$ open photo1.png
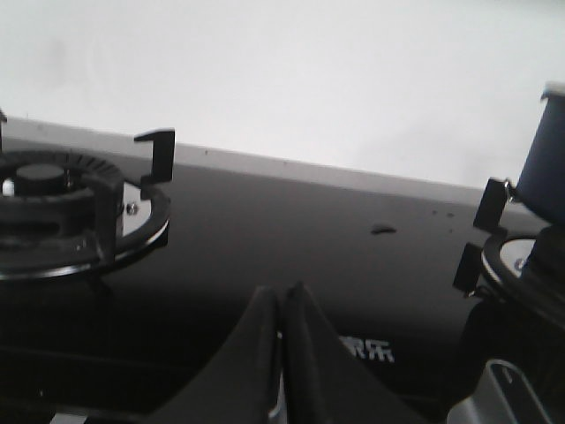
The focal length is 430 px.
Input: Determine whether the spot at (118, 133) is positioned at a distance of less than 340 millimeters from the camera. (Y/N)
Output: N
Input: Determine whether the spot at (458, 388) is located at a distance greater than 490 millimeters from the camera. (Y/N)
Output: N
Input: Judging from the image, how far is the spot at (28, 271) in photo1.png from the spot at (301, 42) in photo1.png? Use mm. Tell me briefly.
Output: About 387 millimeters.
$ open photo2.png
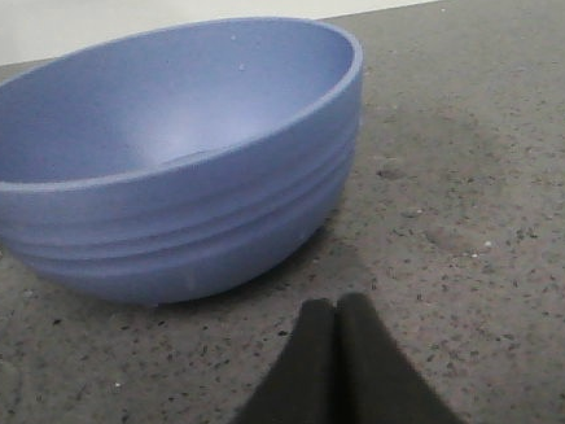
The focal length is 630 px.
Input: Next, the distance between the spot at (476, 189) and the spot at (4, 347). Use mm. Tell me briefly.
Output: Approximately 192 millimeters.
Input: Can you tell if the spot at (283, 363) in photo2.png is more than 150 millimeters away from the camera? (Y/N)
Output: N
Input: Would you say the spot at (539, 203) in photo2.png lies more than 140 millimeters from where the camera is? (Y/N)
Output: Y
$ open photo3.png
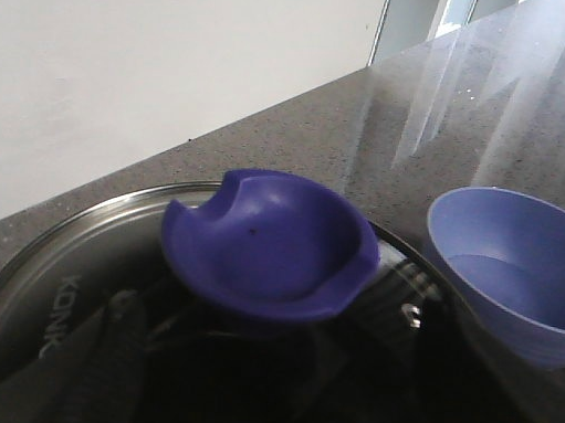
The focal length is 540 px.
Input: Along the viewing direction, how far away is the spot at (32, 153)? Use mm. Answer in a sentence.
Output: That's 395 millimeters.
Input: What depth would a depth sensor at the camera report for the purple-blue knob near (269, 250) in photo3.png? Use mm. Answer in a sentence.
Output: I'd say 159 millimeters.
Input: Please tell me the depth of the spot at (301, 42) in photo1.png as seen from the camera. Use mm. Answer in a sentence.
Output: The depth is 520 millimeters.
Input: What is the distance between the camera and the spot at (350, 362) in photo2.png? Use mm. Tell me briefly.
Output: 90 millimeters from the camera.
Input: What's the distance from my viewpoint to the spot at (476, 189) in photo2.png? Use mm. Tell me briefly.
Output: Roughly 265 millimeters from the viewpoint.
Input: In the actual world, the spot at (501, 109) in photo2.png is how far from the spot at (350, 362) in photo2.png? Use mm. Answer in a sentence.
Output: The distance is about 272 millimeters.
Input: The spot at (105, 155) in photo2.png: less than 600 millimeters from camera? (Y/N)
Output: Y
